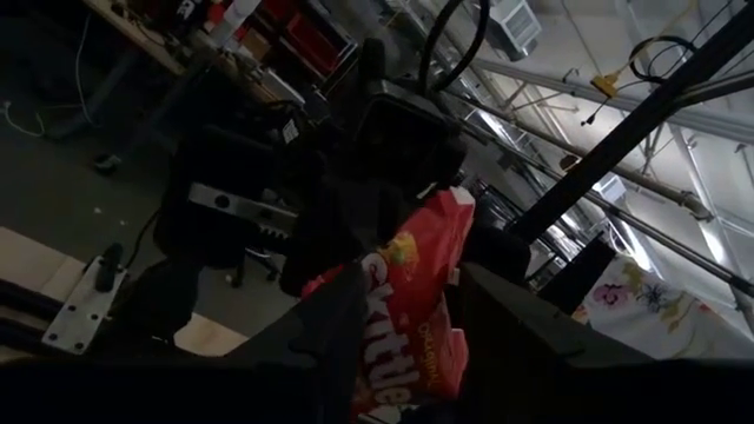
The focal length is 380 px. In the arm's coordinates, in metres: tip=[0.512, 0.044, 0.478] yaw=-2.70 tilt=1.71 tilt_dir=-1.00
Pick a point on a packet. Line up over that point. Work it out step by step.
Packet: at (405, 318)
Where the gripper would land: (414, 282)
Error right in the image ~ 0.002 m
Error up in the image ~ -0.009 m
Image right, in the arm's axes = (cos(yaw), sin(yaw)) = (cos(-2.70), sin(-2.70)) = (-0.904, -0.427)
Image up, in the arm's axes = (-sin(yaw), cos(yaw)) = (0.427, -0.904)
Move = error right * image right + error up * image up = 0.002 * (-0.904, -0.427) + (-0.009) * (0.427, -0.904) = (-0.006, 0.007) m
New position = tip + move = (0.512, 0.044) + (-0.006, 0.007) = (0.506, 0.051) m
Length of the move = sqrt((-0.006)**2 + 0.007**2) = 0.009 m
Already lined up (within 0.02 m)? 0.009 < 0.02, so yes
